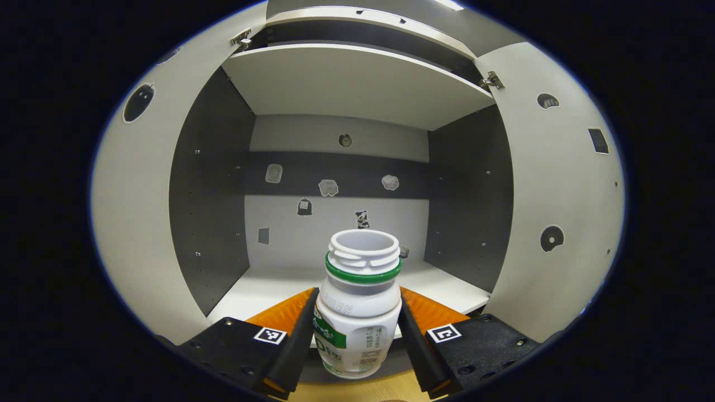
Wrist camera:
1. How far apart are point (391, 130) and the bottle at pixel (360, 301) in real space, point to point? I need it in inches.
19.3in
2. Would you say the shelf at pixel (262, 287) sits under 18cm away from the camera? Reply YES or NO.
NO
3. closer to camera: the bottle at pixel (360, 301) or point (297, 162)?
The bottle at pixel (360, 301)
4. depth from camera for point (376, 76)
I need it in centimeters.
23.5cm
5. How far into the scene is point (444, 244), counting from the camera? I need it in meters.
0.409m
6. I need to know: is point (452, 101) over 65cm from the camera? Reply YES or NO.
NO
